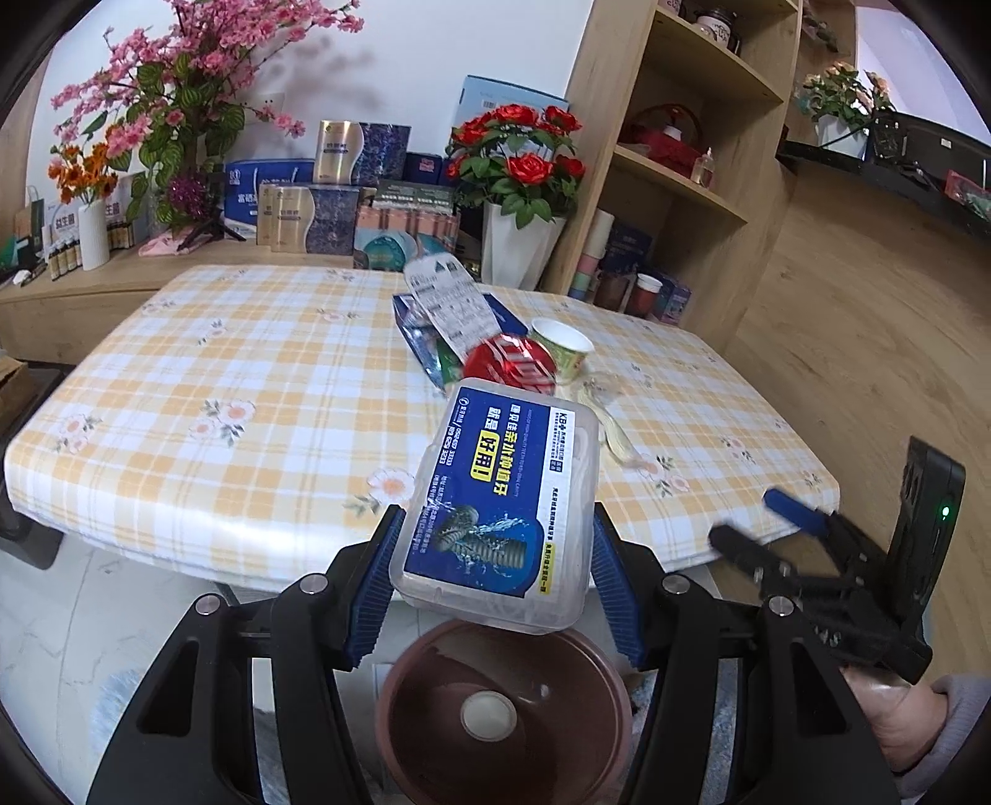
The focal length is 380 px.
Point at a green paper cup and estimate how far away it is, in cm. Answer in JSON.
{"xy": [569, 361], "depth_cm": 45.0}
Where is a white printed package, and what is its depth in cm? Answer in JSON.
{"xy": [493, 546], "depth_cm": 9.3}
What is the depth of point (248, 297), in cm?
47.7
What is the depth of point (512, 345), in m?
0.35
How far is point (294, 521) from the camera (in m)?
0.24
